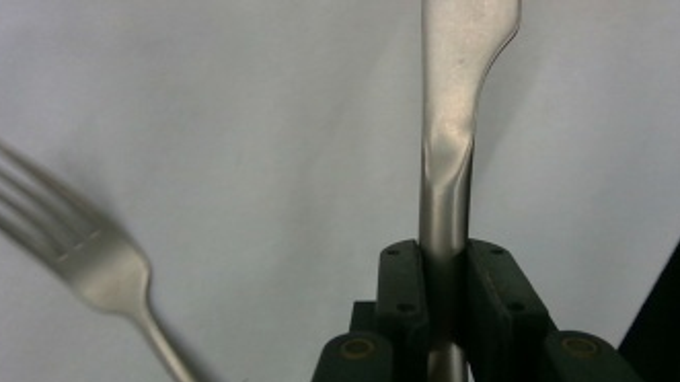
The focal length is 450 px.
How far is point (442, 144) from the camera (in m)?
0.087
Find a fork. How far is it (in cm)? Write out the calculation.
Position in the image: (91, 268)
Endpoints: (72, 288), (122, 229)
Apparent size = √((122 - 72)² + (288 - 229)²) = 77 px
Physical size ≈ 2.4 cm
Depth = focal length · physical size / apparent size = 450 · 2.4 / 77 = 14.0 cm
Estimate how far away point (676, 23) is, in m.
0.158
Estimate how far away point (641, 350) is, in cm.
20.8
